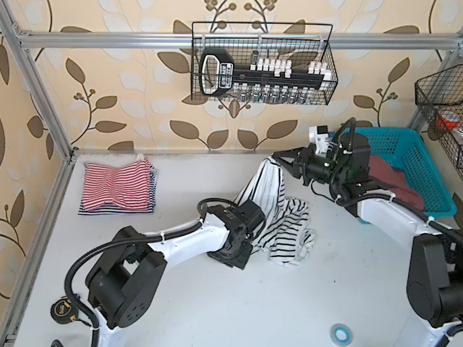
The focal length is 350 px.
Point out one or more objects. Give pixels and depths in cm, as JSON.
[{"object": "blue tape roll", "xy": [340, 334], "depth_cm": 84.5}, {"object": "navy striped folded tank top", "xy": [154, 172], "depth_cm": 116.0}, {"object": "red striped folded tank top", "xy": [129, 187], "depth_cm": 109.8}, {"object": "black tool in basket", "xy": [218, 73], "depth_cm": 85.0}]
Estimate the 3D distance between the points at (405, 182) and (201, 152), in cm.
68.6
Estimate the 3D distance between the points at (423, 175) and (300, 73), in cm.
55.0
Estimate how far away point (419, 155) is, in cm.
110.8
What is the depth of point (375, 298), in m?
0.90
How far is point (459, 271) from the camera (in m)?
0.53
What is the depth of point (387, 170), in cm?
113.4
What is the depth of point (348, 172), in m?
0.73
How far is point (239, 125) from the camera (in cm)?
118.1
